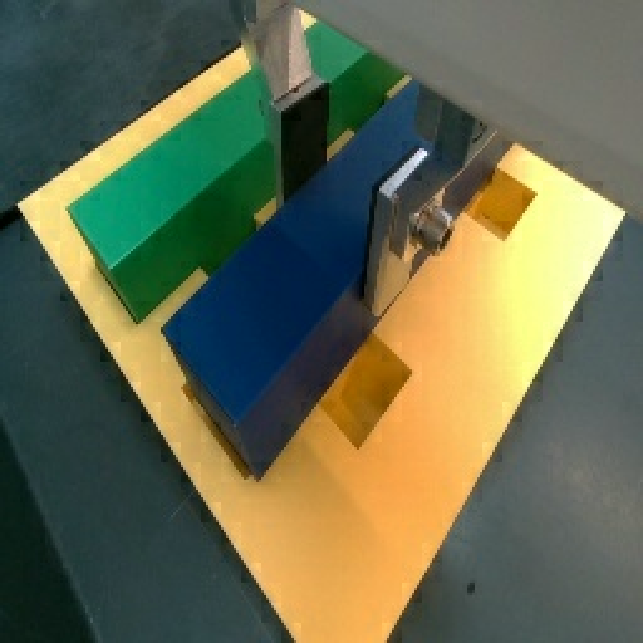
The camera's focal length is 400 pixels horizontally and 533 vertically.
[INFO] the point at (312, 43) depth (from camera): 20.9 centimeters
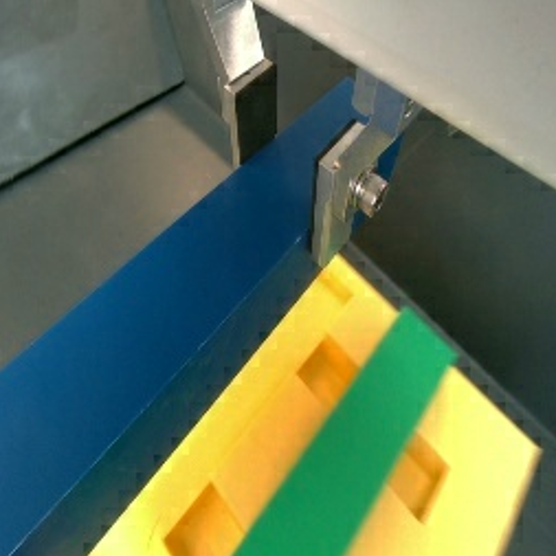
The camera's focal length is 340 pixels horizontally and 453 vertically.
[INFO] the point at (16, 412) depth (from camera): 9.8 centimeters
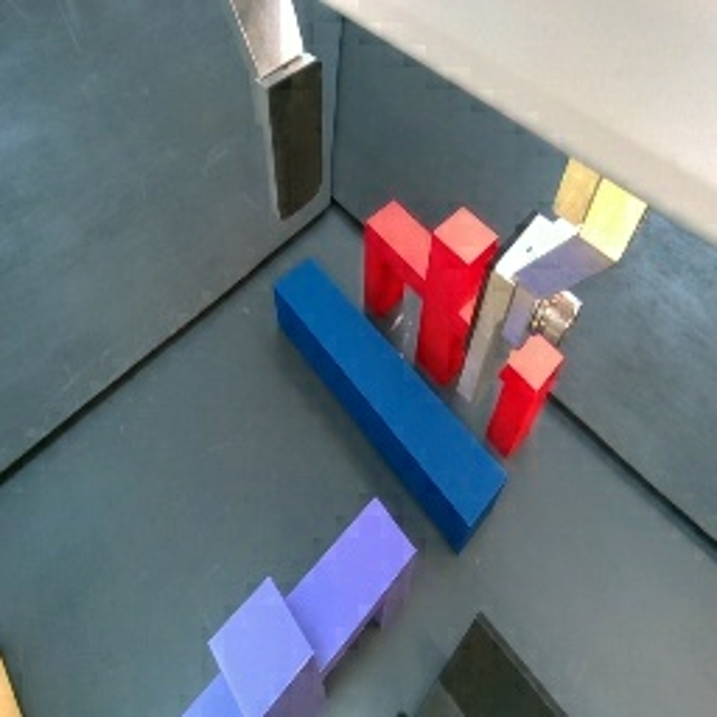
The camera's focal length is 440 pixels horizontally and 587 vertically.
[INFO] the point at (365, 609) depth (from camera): 20.8 centimeters
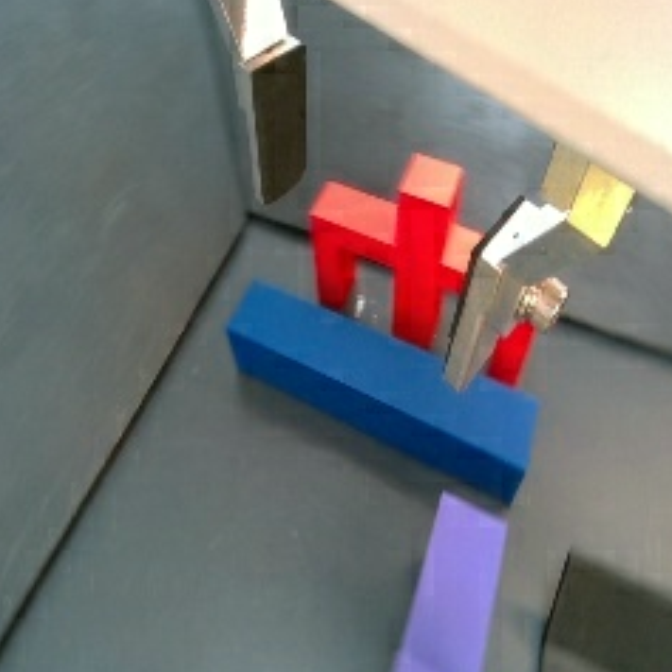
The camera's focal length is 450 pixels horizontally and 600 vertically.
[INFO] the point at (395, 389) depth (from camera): 27.0 centimeters
